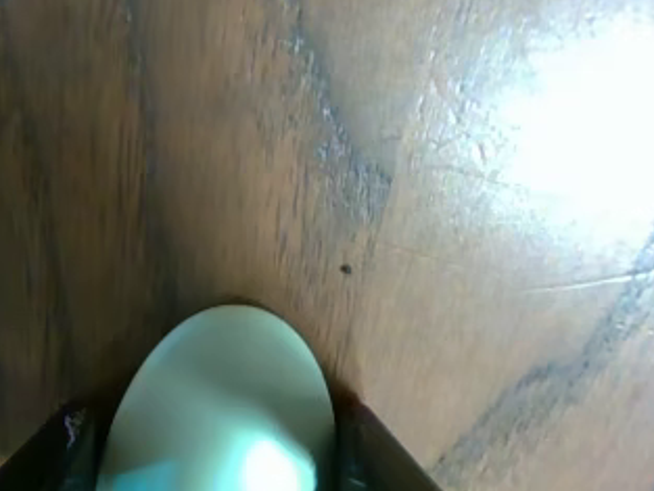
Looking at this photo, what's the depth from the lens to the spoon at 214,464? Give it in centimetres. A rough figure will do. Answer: 8 cm.
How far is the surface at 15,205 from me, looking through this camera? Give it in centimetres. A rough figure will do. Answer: 7 cm.
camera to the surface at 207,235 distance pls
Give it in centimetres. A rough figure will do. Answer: 8 cm.
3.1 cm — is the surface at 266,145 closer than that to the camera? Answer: No.
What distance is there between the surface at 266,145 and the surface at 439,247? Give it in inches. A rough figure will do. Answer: 1 in.
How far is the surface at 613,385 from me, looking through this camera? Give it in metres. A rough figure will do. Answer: 0.10 m.
